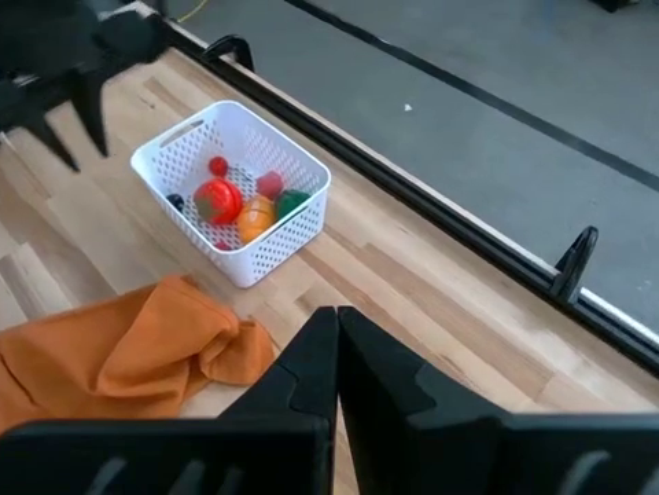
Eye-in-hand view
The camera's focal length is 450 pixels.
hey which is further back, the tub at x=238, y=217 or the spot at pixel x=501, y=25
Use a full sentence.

Of the tub at x=238, y=217 and the spot at pixel x=501, y=25, the more distant from the viewpoint is the spot at pixel x=501, y=25.

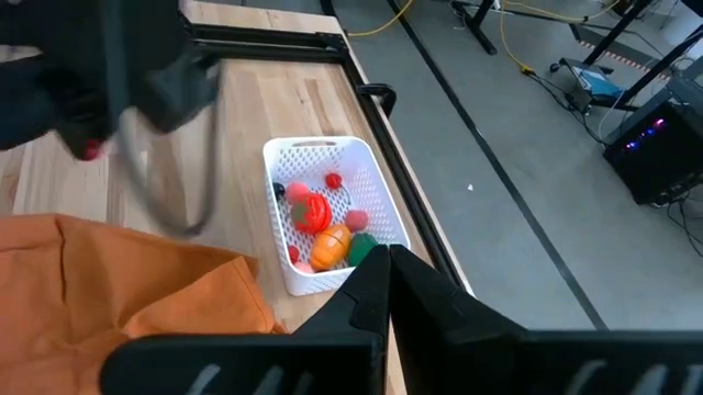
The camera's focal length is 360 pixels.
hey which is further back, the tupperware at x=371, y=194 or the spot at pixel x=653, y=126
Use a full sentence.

Of the tupperware at x=371, y=194 and the spot at pixel x=653, y=126, the more distant from the viewpoint is the spot at pixel x=653, y=126.

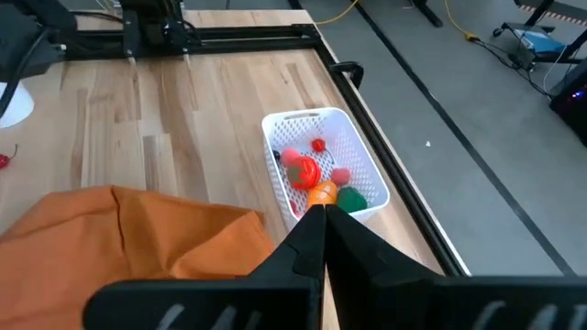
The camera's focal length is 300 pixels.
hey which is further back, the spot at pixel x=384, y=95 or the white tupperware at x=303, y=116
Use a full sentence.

Of the spot at pixel x=384, y=95 and the white tupperware at x=303, y=116, the more distant from the viewpoint is the spot at pixel x=384, y=95.

